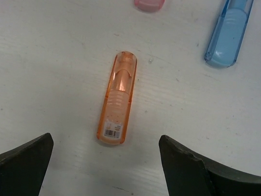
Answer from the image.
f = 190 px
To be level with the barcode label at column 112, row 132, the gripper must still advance 16 millimetres.
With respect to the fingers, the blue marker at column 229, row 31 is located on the right.
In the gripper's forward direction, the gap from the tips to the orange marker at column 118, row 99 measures 39 millimetres.
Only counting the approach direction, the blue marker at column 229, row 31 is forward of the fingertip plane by 83 millimetres.
